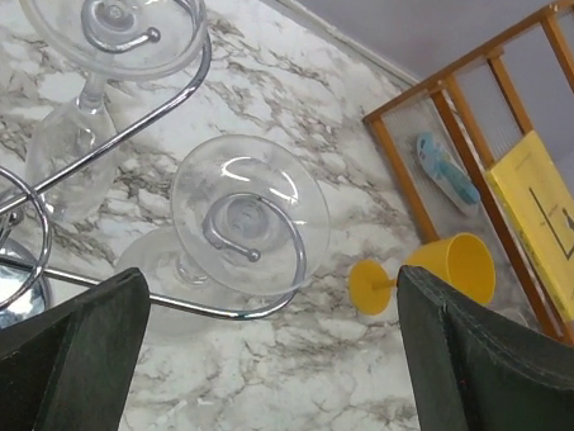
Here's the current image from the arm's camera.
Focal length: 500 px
Of point (x=485, y=14) and point (x=493, y=274), which sits deeper in the scene? Tell me briefly.
Answer:
Point (x=485, y=14) is farther.
Compute the depth difference, point (x=535, y=293) minus point (x=142, y=282). Tell me briefly.
Answer:
26.7 in.
Is point (x=427, y=161) in front of point (x=537, y=198), as seen from the camera? Answer yes or no.
Answer:
No
how far away is point (x=95, y=430) from the camera in this shot
Tell me briefly.
Answer:
I'd estimate 4.3 in.
